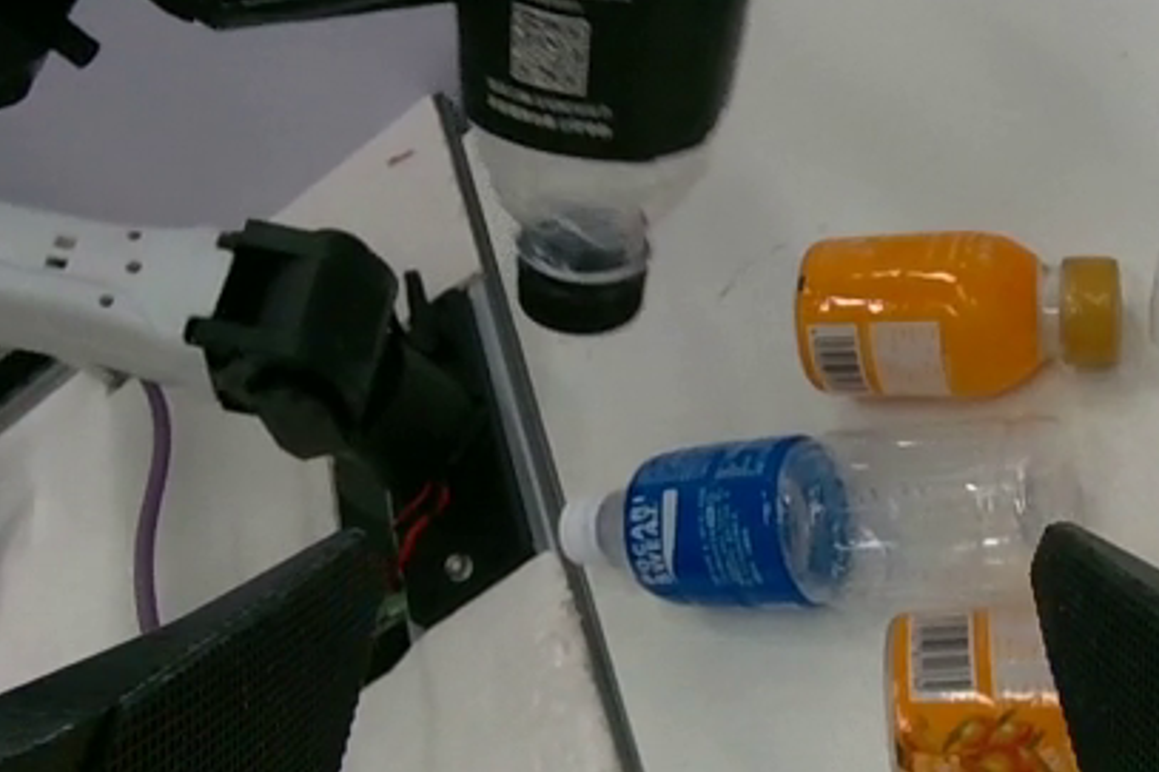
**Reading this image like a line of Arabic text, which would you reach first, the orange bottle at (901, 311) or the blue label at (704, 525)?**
The orange bottle.

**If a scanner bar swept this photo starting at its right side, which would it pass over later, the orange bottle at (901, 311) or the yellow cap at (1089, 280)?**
The orange bottle.

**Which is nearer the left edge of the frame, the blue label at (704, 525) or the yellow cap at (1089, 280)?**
The blue label.

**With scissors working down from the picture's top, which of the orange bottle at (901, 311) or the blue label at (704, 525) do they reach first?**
The orange bottle.

